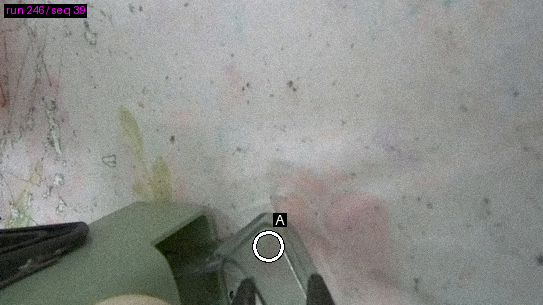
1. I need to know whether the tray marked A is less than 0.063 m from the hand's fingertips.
yes
